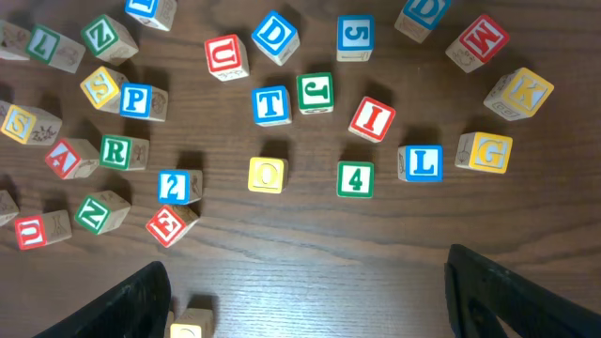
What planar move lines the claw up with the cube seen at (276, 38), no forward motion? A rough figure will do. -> 0.02 metres to the left and 0.06 metres up
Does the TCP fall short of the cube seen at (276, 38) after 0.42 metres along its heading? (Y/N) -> N
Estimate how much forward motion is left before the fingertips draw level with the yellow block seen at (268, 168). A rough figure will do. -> 0.17 metres
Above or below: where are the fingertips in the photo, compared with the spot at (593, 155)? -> below
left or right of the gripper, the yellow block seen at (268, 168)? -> left
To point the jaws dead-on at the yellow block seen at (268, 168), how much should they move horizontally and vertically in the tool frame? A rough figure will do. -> 0.03 metres to the left and 0.04 metres down
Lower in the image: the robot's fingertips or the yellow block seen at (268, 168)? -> the robot's fingertips
